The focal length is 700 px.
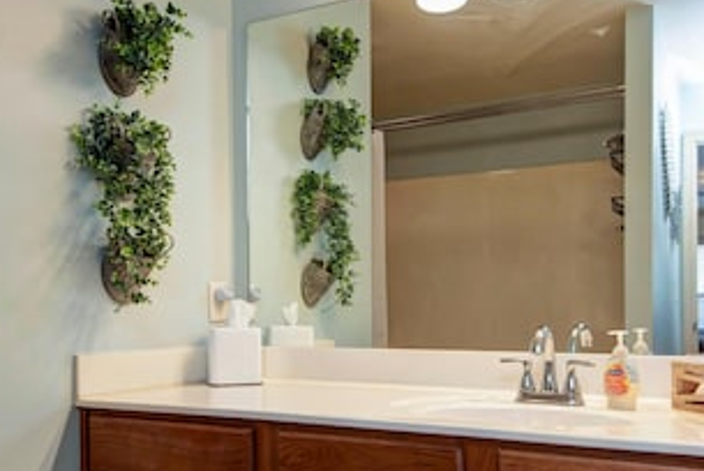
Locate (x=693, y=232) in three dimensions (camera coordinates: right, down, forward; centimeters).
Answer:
(80, -1, 158)

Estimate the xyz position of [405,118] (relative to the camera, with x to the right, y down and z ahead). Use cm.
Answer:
(16, -32, 202)

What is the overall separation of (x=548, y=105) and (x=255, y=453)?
112cm

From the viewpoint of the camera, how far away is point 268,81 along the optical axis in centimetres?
229

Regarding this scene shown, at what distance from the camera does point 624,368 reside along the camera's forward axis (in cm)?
146

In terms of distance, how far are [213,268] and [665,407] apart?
4.43ft

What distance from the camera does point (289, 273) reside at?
2.19m

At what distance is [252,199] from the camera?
88.7 inches

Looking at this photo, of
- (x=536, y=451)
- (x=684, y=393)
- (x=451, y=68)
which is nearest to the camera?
(x=536, y=451)

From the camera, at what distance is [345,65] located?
2.17 metres

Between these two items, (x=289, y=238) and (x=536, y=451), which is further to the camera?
(x=289, y=238)

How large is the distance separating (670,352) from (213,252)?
134 centimetres

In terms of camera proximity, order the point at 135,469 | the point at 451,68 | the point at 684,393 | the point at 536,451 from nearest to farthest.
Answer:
the point at 536,451 → the point at 684,393 → the point at 135,469 → the point at 451,68

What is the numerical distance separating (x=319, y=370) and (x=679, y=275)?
1.03 metres

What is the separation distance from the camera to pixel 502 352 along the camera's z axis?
1773 millimetres

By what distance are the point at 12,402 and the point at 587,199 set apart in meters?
1.43

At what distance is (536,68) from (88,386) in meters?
1.39

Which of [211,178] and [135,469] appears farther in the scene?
[211,178]

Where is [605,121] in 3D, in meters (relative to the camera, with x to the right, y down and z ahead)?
(0.63, -0.28, 1.73)

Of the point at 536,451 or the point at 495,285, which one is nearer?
the point at 536,451

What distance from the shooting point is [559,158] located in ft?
5.81

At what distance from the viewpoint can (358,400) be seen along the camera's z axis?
5.40 feet

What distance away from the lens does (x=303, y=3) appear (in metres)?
2.24
